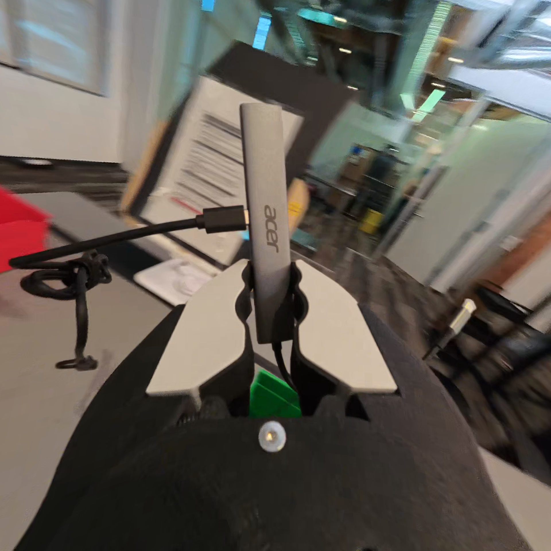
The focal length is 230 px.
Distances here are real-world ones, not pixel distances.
Measure how far the point at (447, 529) and the point at (335, 39) are from each other.
=> 6.54 m
Need depth of the point at (366, 327) from the camera.
=> 0.08 m
How far apart are the point at (107, 105) and the point at (366, 327) in real space, point to point?
=> 3.81 m
Compute the norm of the vector from the point at (72, 186) to the point at (362, 323).
=> 3.06 m
Quick one: depth of the point at (362, 323)?
=> 0.08 m
